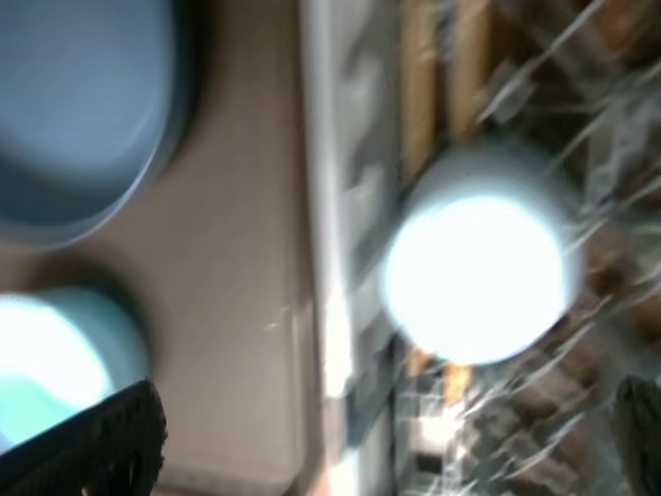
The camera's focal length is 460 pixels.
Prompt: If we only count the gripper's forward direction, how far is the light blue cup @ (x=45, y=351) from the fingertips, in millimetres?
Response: 198 mm or so.

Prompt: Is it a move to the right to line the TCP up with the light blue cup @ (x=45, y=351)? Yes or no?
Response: no

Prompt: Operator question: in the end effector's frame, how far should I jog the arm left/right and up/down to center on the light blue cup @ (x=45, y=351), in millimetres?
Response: Move the gripper 244 mm left and 133 mm down.

